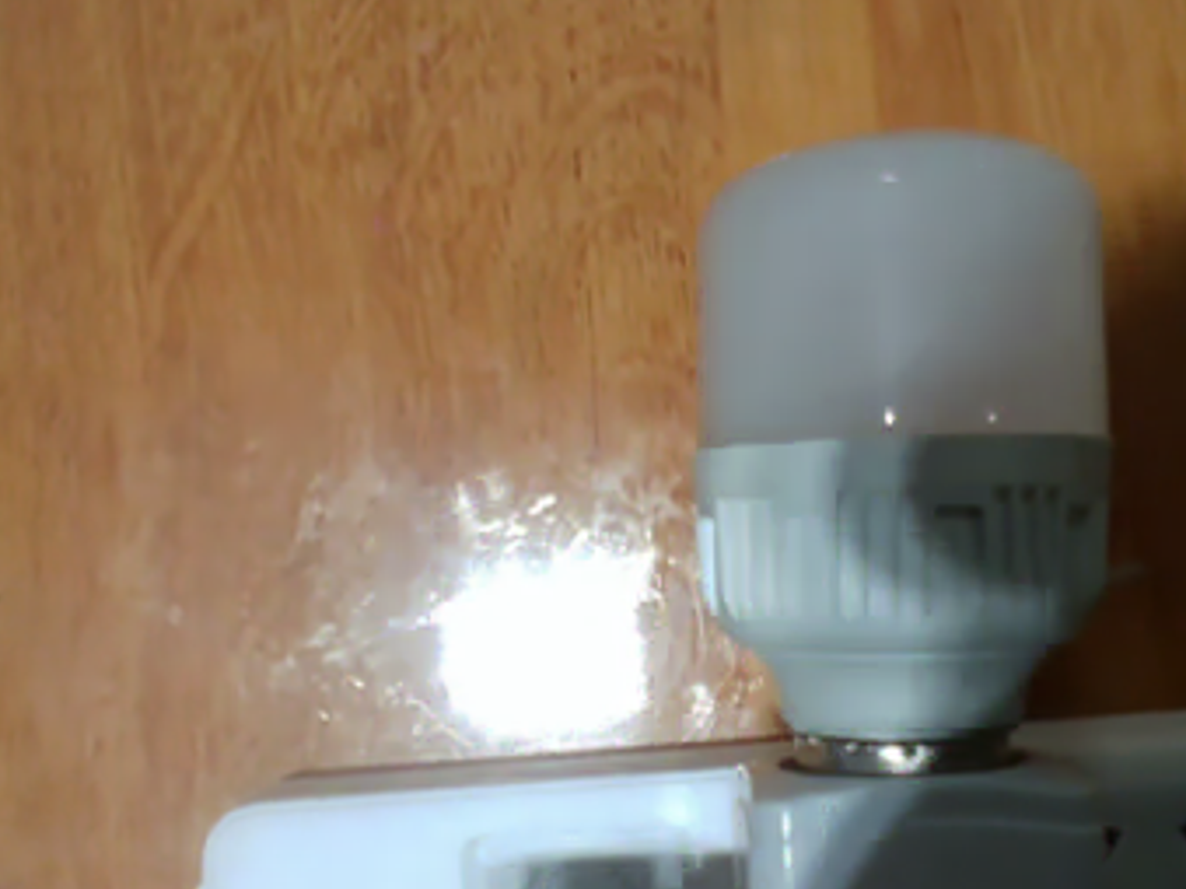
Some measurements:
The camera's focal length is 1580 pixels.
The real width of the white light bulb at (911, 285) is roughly 46 mm.
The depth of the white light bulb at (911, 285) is 172 mm.
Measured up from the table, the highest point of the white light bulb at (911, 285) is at 95 mm.
